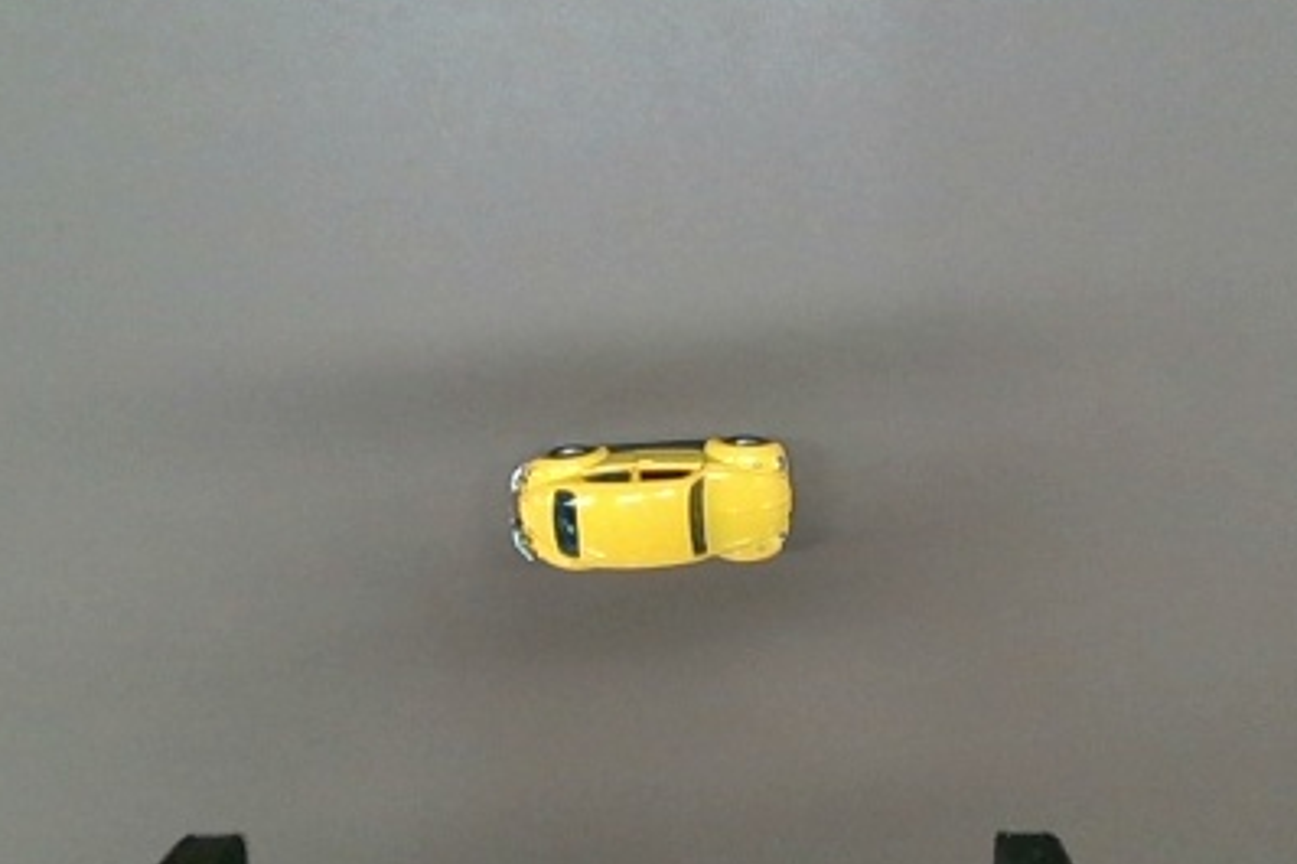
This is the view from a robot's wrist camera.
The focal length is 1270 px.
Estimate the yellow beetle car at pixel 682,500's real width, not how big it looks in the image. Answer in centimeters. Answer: 4.7 centimeters wide.
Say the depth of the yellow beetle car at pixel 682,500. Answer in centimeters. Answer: Maybe 47.3 centimeters.
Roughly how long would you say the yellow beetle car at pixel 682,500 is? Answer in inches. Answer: Looks like 4.2 inches.
